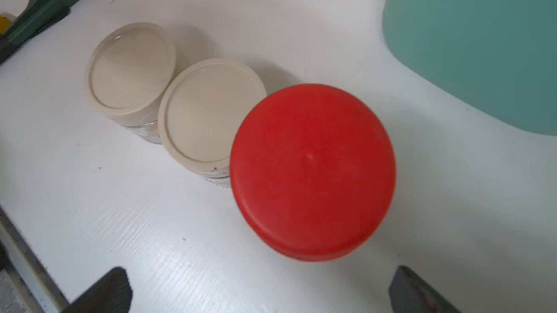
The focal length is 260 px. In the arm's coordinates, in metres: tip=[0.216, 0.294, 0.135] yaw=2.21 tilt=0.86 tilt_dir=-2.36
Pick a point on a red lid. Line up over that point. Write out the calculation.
Red lid: at (311, 171)
Going straight down, the gripper lands at: (283, 263)
Gap right in the image ≈ 0.022 m
Gap up in the image ≈ 0.041 m
Image right, in the arm's axes = (cos(yaw), sin(yaw)) = (cos(2.21), sin(2.21)) = (-0.597, 0.803)
Image up, in the arm's axes = (-sin(yaw), cos(yaw)) = (-0.803, -0.597)
Move = gap right × image right + gap up × image up = 0.022 × (-0.597, 0.803) + 0.041 × (-0.803, -0.597) = (-0.046, -0.007) m
Target = tip + move = (0.216, 0.294) + (-0.046, -0.007) = (0.170, 0.287) m
Length of the move = √((-0.046)² + (-0.007)²) = 0.047 m
Lined up to begin with (within 0.02 m)? 0.047 ≥ 0.02, so no
